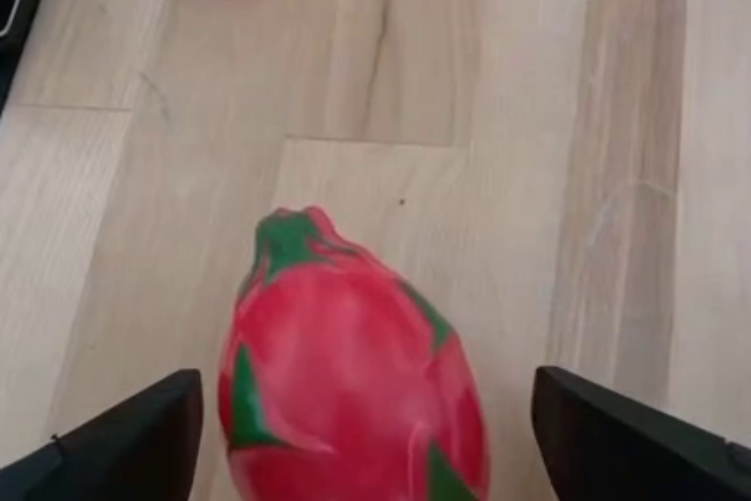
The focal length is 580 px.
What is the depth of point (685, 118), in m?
0.13
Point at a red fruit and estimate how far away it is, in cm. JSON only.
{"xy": [349, 396], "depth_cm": 8.6}
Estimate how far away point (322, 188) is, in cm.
14.6
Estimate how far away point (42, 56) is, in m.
0.18
